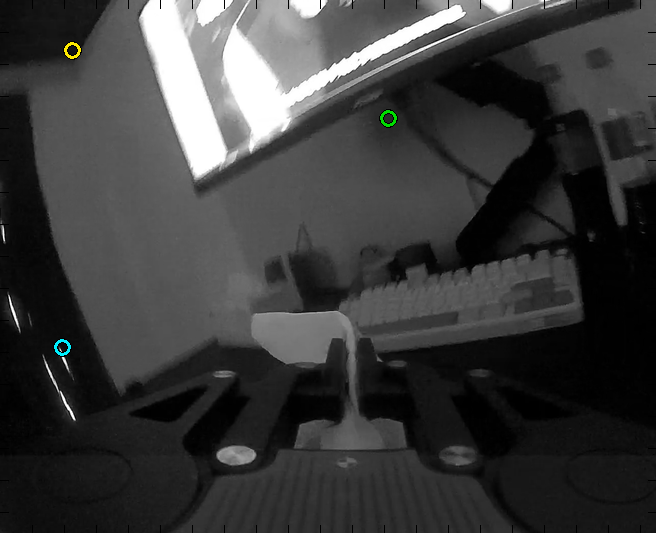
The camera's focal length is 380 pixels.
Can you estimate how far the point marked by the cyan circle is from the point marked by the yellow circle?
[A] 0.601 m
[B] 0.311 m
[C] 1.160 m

C

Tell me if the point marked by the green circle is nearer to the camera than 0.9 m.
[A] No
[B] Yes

B

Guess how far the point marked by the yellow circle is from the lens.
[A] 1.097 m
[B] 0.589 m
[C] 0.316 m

A

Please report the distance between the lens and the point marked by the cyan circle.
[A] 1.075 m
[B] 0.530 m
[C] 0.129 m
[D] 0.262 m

A

